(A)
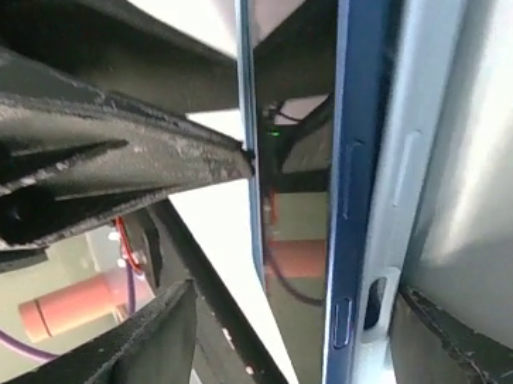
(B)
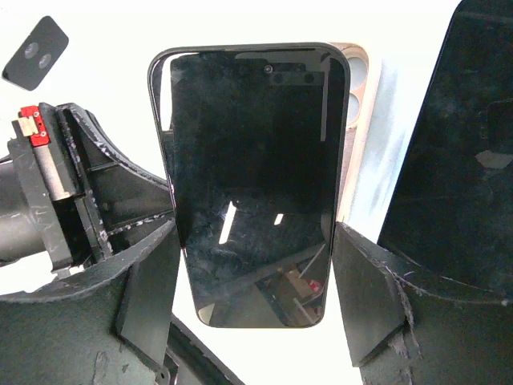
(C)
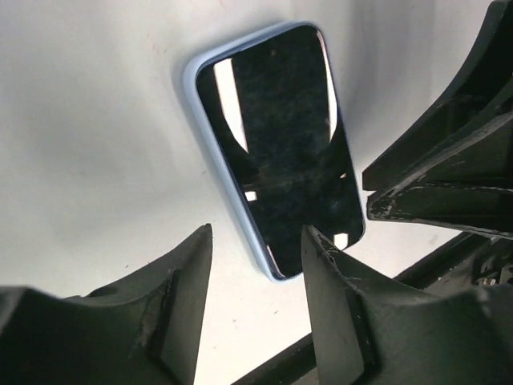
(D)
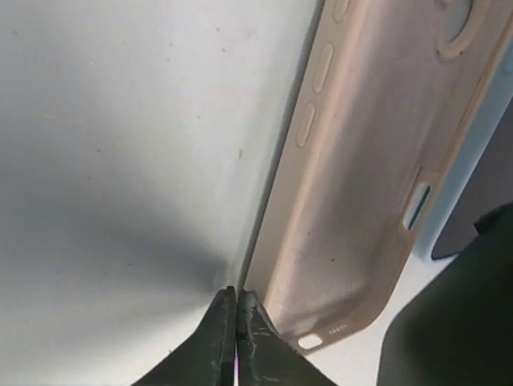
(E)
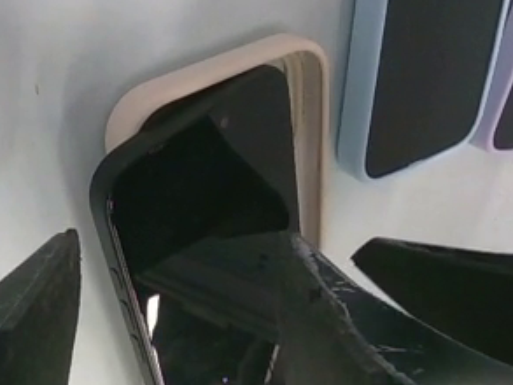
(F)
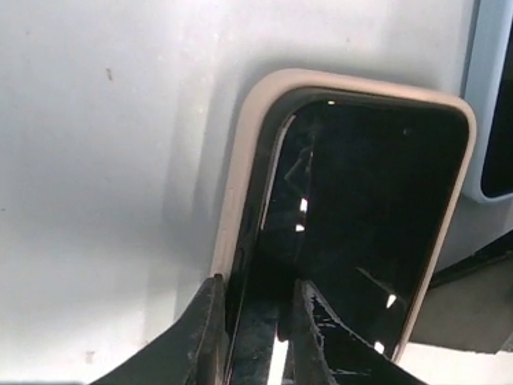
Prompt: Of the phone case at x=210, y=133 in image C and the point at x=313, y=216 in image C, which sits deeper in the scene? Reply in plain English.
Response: That's the point at x=313, y=216 in image C.

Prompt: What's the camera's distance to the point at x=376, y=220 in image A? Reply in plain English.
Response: Looks like 0.122 metres.

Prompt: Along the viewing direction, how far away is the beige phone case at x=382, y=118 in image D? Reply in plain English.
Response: I'd say 0.154 metres.

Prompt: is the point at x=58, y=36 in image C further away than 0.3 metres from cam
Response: No.

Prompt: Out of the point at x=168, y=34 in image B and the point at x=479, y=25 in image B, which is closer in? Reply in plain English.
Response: The point at x=479, y=25 in image B is closer to the camera.

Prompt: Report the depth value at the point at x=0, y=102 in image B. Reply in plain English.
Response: Somewhere near 0.422 metres.

